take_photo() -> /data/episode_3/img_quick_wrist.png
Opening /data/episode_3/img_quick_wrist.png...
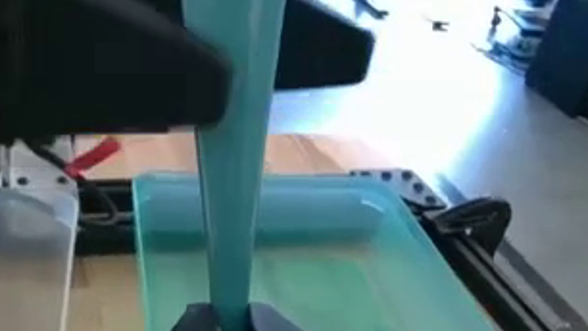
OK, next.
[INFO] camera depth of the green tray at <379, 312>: 431 millimeters
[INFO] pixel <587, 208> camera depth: 2568 millimeters
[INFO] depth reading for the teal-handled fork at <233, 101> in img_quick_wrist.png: 99 millimeters
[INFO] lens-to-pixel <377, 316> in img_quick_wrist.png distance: 427 millimeters
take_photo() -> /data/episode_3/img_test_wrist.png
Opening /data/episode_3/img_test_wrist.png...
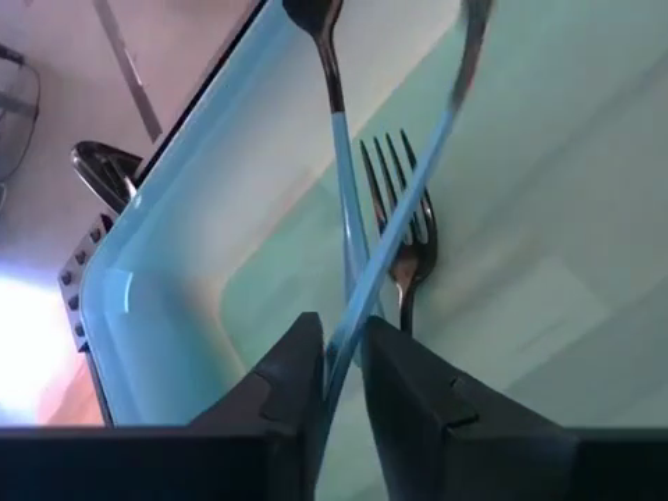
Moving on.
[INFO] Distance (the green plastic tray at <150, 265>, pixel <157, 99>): 1870 millimeters
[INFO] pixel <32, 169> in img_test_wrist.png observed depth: 2466 millimeters
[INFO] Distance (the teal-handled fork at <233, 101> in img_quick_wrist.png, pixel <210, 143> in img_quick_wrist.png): 8 millimeters
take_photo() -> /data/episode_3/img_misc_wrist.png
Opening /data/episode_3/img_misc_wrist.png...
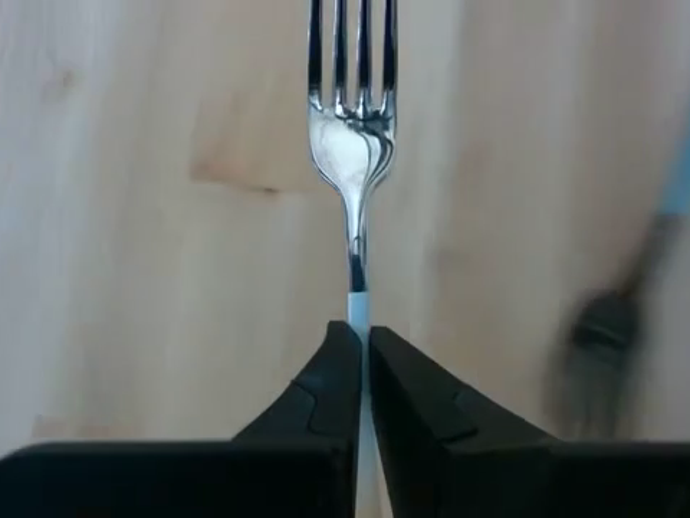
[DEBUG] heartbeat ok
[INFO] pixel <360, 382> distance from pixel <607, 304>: 113 millimeters
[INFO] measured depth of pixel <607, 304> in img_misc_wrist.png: 155 millimeters
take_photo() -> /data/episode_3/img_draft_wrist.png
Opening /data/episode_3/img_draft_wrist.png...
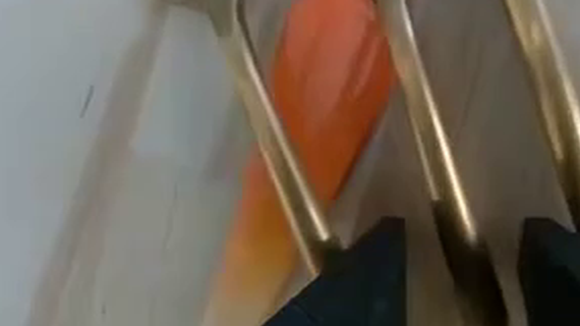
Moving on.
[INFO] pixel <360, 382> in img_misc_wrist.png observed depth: 79 millimeters
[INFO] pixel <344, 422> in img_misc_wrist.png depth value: 63 millimeters
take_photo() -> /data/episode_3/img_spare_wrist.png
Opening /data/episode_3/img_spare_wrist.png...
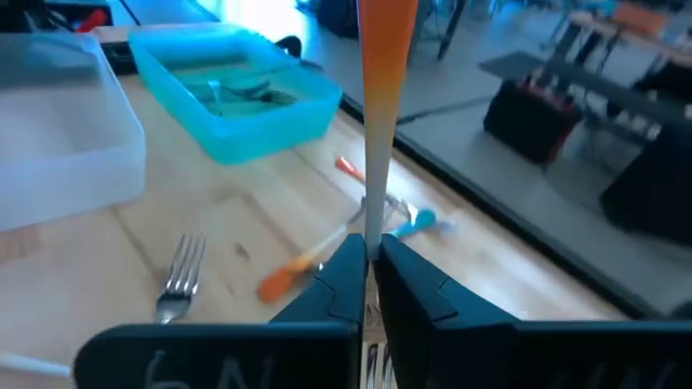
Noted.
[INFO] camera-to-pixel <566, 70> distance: 2408 millimeters
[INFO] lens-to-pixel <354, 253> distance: 90 millimeters
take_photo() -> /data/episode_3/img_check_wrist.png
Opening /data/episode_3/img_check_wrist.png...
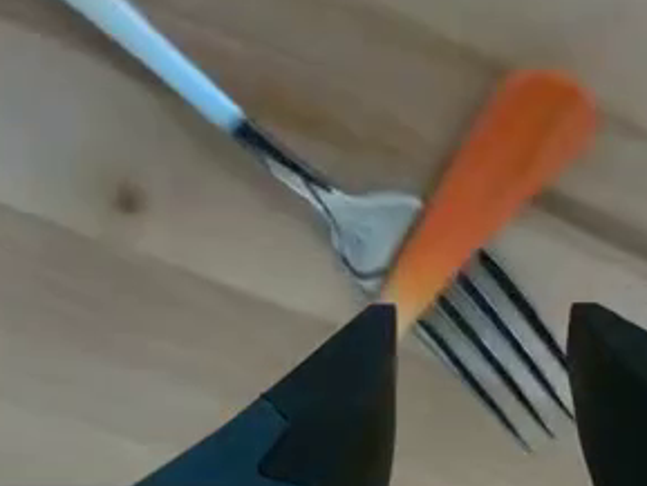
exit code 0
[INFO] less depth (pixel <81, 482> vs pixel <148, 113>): pixel <148, 113>
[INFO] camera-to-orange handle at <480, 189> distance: 128 millimeters
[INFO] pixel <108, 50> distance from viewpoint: 127 millimeters
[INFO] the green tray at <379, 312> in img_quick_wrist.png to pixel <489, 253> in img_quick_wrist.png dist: 164 millimeters
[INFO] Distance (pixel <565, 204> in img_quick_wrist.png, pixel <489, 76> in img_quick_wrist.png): 1389 millimeters
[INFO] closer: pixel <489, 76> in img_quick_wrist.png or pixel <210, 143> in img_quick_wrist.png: pixel <210, 143> in img_quick_wrist.png
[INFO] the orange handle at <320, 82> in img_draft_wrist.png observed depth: 112 millimeters
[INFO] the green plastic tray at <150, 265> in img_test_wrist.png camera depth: 195 millimeters
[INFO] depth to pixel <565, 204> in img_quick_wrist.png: 2571 millimeters
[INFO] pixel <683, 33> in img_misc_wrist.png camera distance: 163 millimeters
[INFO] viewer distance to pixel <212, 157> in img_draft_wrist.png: 121 millimeters
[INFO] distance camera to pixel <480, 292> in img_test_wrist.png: 155 millimeters
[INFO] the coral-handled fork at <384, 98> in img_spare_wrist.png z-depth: 78 millimeters
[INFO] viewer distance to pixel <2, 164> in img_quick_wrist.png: 460 millimeters
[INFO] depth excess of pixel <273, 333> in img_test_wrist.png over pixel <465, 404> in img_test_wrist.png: 134 millimeters
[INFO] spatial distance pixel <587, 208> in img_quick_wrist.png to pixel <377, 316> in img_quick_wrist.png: 2376 millimeters
